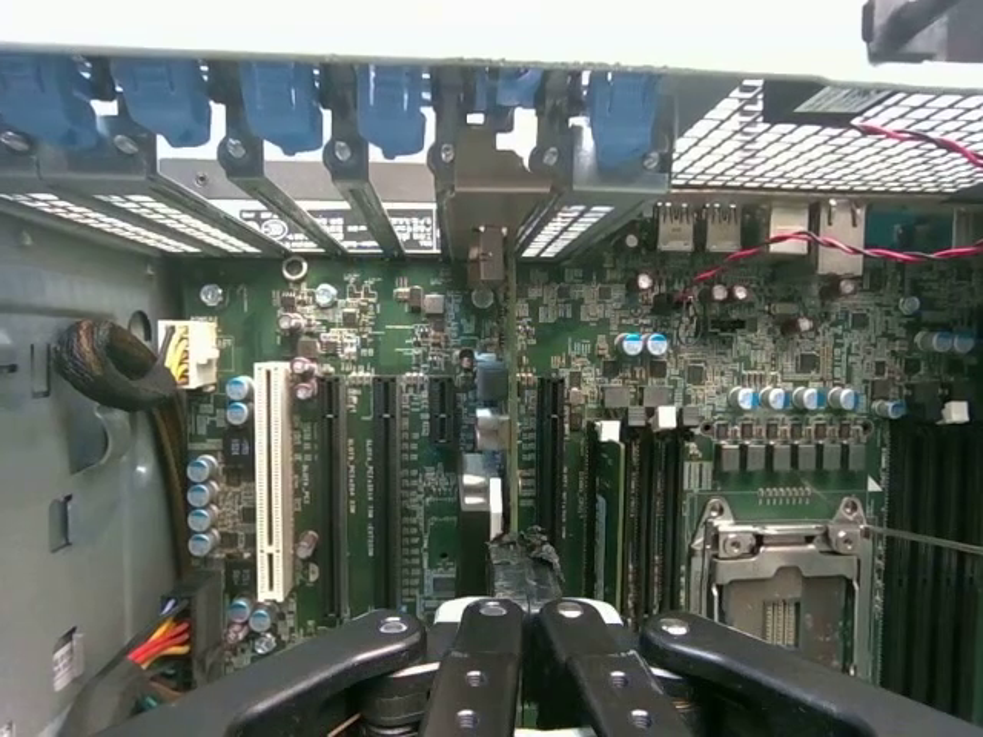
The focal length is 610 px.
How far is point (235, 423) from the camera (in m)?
0.218
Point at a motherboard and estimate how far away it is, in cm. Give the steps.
Position in the image: (619, 407)
Edge pixels: (191, 435), (889, 448)
Size in the image = sqrt((889 - 191)^2 + (448 - 435)^2) = 698 px
Real size ≈ 27.3 cm
Depth = focal length * real size / size in the image = 610 * 27.3 / 698 = 23.9 cm
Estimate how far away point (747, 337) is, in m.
0.236
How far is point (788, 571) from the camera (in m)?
0.239
